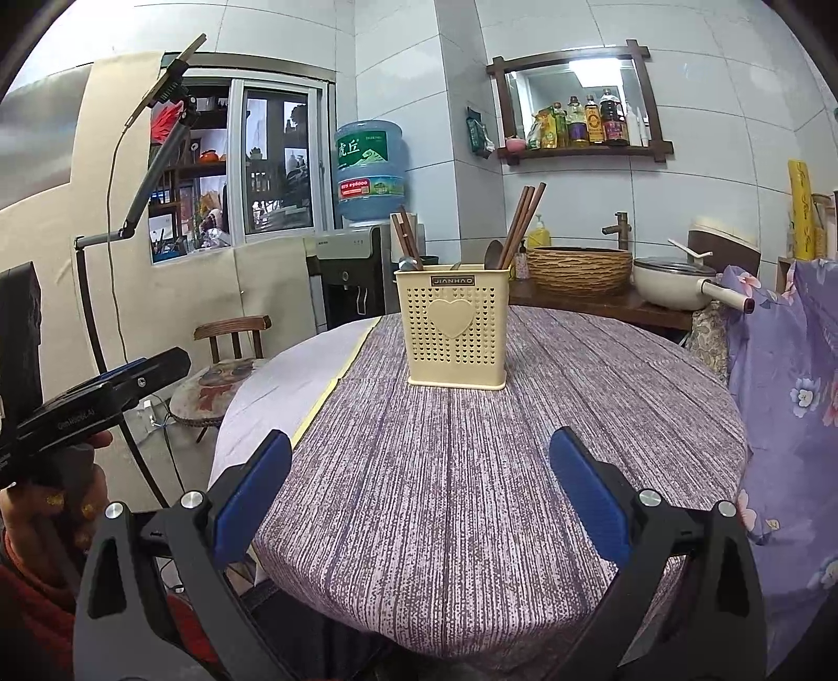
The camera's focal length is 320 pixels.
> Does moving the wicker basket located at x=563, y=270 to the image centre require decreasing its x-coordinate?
yes
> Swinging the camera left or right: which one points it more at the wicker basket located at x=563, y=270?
right
